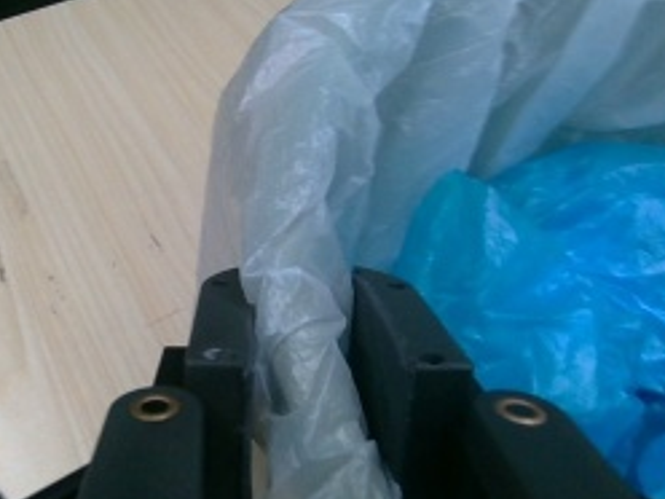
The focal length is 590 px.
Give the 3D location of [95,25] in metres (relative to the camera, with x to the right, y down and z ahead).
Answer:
(-0.173, -0.164, 0.409)

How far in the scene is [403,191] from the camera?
0.645 feet

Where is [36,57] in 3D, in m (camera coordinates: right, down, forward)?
(-0.205, -0.134, 0.383)

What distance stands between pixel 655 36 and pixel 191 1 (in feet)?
1.091

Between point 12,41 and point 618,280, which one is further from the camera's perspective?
point 12,41

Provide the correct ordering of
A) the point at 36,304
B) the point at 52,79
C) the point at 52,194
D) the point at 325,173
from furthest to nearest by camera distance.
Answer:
the point at 52,79 > the point at 52,194 > the point at 36,304 > the point at 325,173

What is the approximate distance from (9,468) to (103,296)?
94 millimetres

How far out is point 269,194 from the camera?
0.319ft

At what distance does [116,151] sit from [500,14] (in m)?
0.247

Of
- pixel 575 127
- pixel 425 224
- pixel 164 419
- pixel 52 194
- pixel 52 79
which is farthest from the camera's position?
pixel 52 79

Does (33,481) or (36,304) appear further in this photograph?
(36,304)

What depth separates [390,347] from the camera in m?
0.081

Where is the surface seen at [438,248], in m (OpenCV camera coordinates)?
(0.034, 0.000, 0.201)

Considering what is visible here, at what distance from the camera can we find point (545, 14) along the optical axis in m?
0.191

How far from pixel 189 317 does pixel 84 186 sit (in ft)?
0.358

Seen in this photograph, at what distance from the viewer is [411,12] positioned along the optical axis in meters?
0.147

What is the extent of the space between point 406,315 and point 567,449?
0.096 feet

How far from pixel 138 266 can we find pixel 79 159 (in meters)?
0.088

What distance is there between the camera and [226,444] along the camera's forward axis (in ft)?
0.239

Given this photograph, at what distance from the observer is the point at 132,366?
276mm

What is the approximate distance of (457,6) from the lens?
0.172 m

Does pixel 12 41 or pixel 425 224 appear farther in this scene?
pixel 12 41

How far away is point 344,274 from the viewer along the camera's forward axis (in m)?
0.097
